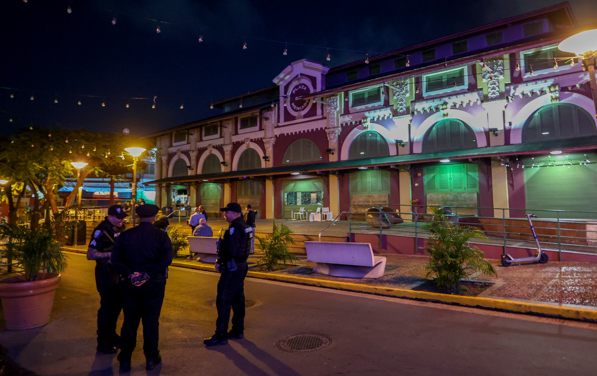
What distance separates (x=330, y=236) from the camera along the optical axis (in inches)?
503

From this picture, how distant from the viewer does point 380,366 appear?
13.6 feet

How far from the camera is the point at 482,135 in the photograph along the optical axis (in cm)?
1610

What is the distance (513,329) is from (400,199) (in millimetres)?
13240

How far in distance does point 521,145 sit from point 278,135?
14.3 meters

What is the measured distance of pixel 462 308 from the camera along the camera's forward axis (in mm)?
6559

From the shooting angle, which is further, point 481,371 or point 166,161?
point 166,161

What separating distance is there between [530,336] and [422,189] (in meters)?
13.2

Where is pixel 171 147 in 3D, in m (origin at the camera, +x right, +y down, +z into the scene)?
(-10.83, -3.50, 31.10)

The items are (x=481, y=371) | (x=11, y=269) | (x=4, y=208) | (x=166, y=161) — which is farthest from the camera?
(x=4, y=208)

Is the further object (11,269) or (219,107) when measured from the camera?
(219,107)

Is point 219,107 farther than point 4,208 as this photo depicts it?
No

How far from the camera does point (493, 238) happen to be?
12.1 m

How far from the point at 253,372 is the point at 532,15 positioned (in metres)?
19.9

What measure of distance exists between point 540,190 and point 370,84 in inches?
375

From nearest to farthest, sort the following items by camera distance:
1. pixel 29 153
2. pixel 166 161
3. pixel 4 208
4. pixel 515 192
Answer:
pixel 515 192 < pixel 29 153 < pixel 166 161 < pixel 4 208

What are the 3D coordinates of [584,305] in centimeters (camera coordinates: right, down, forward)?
(484, 199, 591)

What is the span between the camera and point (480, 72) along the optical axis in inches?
640

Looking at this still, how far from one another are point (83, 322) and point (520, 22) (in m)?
20.9

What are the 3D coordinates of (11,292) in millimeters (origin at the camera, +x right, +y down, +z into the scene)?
(-4384, 1587, 5694)

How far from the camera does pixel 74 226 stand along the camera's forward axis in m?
13.6

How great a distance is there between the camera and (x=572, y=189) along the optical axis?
14.0 m

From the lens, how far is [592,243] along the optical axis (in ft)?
34.4
